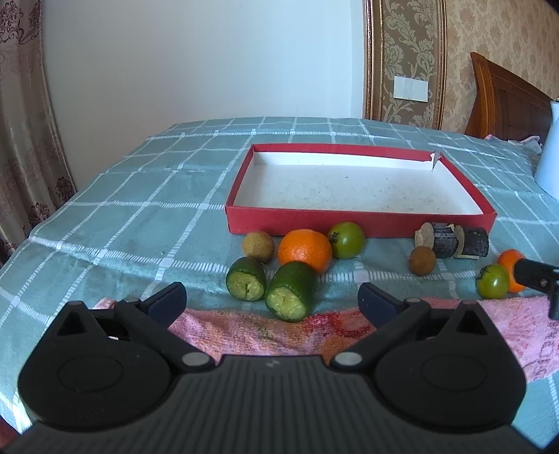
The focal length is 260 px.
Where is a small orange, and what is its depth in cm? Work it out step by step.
Position in the image: (309, 246)
Edge pixels: (280, 243), (332, 255)
Apparent span = sqrt((332 - 280)^2 + (255 - 243)^2) = 53 px
True span ≈ 4.2 cm
Depth = focal length * true span / apparent span = 260 * 4.2 / 53 = 20.6 cm
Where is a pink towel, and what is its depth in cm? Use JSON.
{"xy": [220, 333], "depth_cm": 14.9}
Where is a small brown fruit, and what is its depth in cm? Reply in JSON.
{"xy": [422, 257], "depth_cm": 19.5}
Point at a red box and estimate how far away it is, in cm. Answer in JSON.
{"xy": [286, 191], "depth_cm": 32.6}
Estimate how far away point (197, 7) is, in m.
0.635
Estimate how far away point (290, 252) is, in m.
0.194
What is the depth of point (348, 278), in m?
0.208
